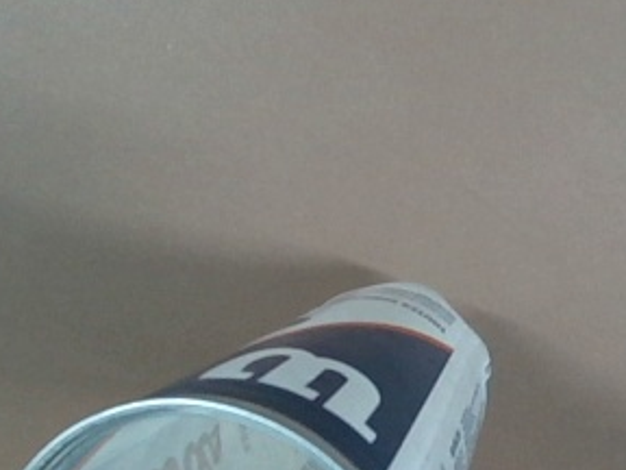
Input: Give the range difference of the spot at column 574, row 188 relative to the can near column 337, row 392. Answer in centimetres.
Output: The spot at column 574, row 188 is 19.6 centimetres farther back.
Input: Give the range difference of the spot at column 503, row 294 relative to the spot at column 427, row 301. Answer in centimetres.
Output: The spot at column 503, row 294 is 9.2 centimetres farther back.
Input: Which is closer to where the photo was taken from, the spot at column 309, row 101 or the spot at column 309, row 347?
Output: That would be the spot at column 309, row 347.
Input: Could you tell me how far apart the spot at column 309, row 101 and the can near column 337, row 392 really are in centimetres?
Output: Somewhere around 22.7 centimetres.
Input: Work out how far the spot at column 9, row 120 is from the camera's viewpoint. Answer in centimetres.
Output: The depth is 39.2 centimetres.
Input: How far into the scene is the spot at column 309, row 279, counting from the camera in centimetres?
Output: I'd estimate 37.9 centimetres.
